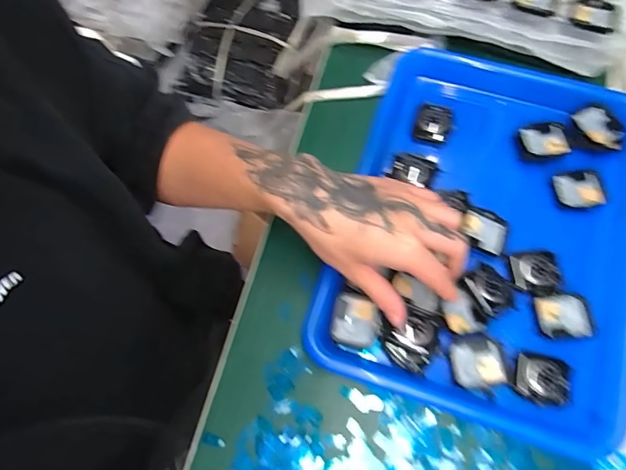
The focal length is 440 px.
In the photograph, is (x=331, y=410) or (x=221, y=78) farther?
(x=221, y=78)

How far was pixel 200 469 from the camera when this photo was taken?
1.122 feet

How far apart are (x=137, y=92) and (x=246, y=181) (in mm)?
128

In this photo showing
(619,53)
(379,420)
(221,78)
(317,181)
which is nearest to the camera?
(317,181)

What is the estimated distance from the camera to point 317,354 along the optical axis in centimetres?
34.4

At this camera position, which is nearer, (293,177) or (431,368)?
(293,177)

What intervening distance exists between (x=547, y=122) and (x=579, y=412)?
0.844ft

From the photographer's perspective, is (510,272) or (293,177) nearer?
(293,177)

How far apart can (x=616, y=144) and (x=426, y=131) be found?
0.567 ft

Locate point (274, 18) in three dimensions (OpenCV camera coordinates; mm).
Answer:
(-101, -564, 1135)

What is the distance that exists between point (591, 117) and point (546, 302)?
189mm

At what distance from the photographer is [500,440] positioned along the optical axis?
340 millimetres

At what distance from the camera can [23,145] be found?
0.836 feet

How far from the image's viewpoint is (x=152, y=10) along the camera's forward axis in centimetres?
104.7

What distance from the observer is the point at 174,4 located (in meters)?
1.041

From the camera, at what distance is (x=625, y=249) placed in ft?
1.223

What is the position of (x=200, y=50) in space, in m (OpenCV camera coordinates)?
(-0.289, -0.474, 1.121)

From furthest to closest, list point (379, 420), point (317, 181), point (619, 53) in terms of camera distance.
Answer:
1. point (619, 53)
2. point (379, 420)
3. point (317, 181)

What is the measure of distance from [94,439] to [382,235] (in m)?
0.254

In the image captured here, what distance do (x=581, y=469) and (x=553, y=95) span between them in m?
0.331

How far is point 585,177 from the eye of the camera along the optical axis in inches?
15.88

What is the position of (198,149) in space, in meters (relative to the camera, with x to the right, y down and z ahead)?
(-0.096, -0.071, 0.364)

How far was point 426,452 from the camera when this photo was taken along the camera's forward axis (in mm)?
337
